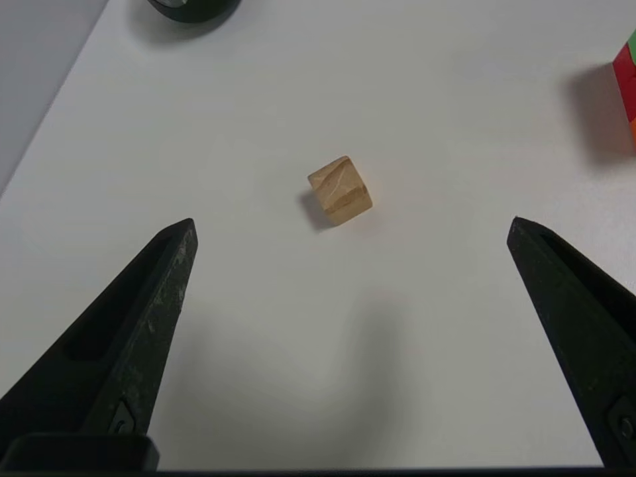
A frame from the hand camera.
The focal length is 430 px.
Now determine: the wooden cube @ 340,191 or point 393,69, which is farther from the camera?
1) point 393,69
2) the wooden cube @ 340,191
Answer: 1
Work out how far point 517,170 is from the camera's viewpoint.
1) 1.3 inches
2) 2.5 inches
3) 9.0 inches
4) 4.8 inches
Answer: 3
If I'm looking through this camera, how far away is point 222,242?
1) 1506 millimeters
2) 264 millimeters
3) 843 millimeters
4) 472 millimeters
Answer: 2
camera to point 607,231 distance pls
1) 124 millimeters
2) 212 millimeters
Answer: 2
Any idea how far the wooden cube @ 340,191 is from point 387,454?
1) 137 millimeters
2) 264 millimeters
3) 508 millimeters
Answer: 1
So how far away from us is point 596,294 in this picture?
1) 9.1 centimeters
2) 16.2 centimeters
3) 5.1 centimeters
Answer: 1
